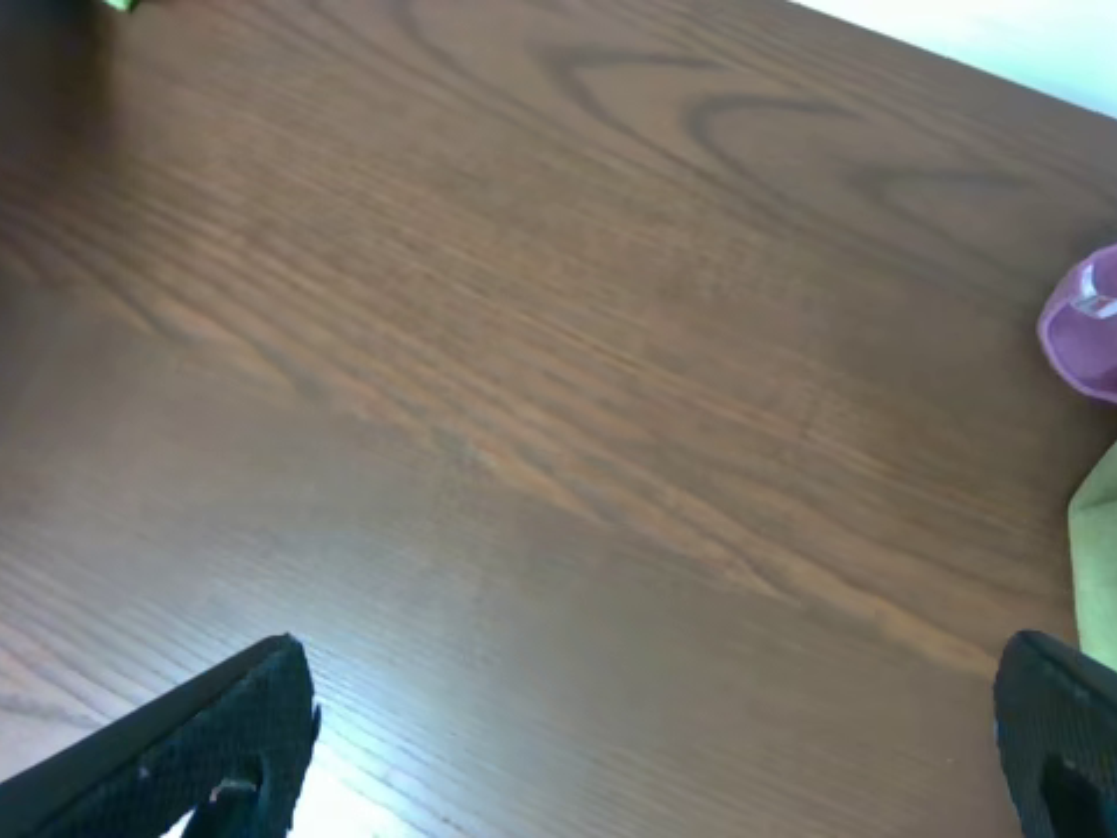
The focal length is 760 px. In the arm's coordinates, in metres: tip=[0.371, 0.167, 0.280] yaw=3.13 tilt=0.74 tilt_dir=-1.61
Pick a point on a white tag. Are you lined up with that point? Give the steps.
White tag: pixel (1097, 306)
Spot straight below the gripper: (628, 664)
Gap right in the image ≈ 0.251 m
Gap up in the image ≈ 0.185 m
Image right, in the arm's axes = (cos(yaw), sin(yaw)) = (cos(3.13), sin(3.13)) = (-1.000, 0.012)
Image up, in the arm's axes = (-sin(yaw), cos(yaw)) = (-0.012, -1.000)
Move = gap right × image right + gap up × image up = 0.251 × (-1.000, 0.012) + 0.185 × (-0.012, -1.000) = (-0.253, -0.182) m
New position = tip + move = (0.371, 0.167) + (-0.253, -0.182) = (0.118, -0.015) m
Length of the move = √((-0.253)² + (-0.182)²) = 0.312 m
Lined up (within 0.02 m)? 0.312 ≥ 0.02, so no
